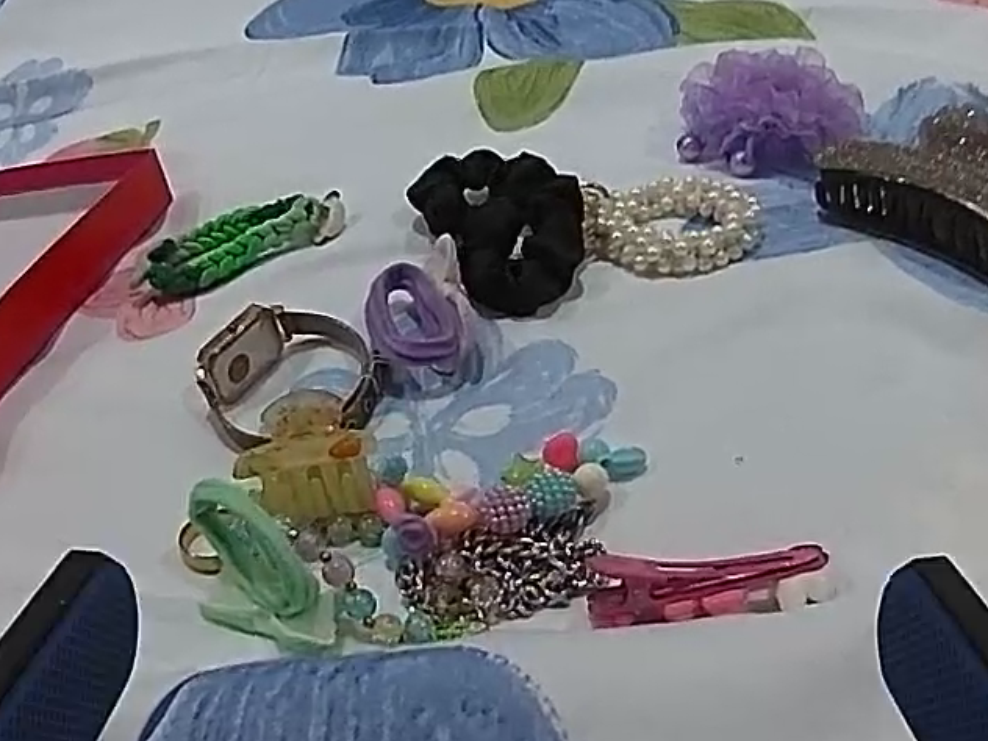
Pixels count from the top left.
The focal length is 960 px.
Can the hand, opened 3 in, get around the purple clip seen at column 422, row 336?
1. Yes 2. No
1

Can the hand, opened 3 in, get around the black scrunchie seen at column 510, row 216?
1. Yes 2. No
1

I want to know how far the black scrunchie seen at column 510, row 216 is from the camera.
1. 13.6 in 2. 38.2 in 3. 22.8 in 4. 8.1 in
1

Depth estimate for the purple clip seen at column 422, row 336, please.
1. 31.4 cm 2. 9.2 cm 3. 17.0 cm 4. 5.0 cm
1

